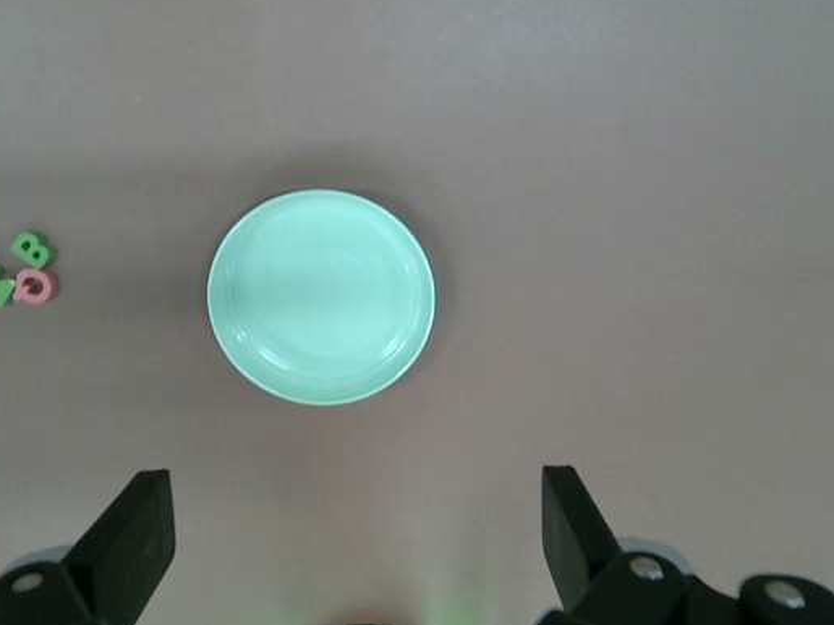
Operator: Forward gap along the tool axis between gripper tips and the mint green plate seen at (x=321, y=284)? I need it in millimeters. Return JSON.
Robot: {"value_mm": 402}
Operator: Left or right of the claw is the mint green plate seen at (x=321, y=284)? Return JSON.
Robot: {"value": "left"}
